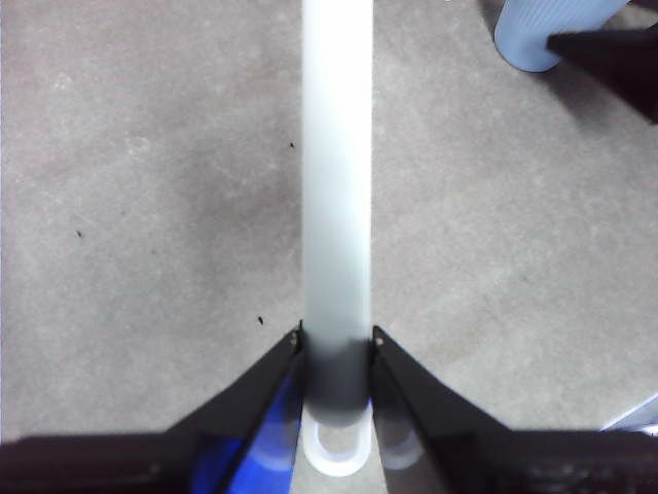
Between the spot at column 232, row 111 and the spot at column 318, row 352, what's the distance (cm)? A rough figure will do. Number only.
25
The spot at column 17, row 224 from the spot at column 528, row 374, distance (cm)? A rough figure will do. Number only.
33
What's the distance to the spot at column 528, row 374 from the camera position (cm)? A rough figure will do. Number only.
30
